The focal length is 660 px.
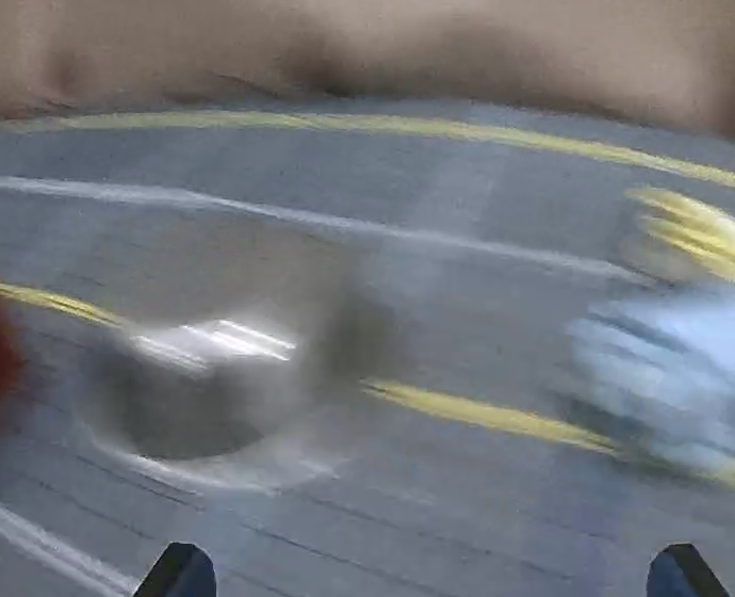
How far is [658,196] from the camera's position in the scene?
13.23 inches

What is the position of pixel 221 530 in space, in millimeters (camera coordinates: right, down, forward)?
(-47, 71, 192)

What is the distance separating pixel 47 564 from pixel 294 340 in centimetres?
11.2

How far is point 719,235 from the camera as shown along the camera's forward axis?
0.813 ft

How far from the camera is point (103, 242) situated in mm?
357

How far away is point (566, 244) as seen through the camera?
1.019 feet

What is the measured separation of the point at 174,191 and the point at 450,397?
24.6cm

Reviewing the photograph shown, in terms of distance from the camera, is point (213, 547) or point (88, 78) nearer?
point (213, 547)

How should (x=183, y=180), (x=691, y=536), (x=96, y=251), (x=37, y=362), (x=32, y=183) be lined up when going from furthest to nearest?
(x=32, y=183) → (x=183, y=180) → (x=96, y=251) → (x=37, y=362) → (x=691, y=536)

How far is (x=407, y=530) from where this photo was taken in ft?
0.61

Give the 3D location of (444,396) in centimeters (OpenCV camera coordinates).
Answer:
(2.8, 3.5, 23.3)

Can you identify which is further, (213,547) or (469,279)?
(469,279)

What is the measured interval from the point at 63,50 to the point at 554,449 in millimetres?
565

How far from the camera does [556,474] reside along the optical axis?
19.8cm

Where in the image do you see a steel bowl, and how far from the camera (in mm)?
(223, 368), 207 mm

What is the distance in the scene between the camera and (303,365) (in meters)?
0.21

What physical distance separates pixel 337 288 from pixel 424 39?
248mm

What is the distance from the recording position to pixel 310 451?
0.699 ft
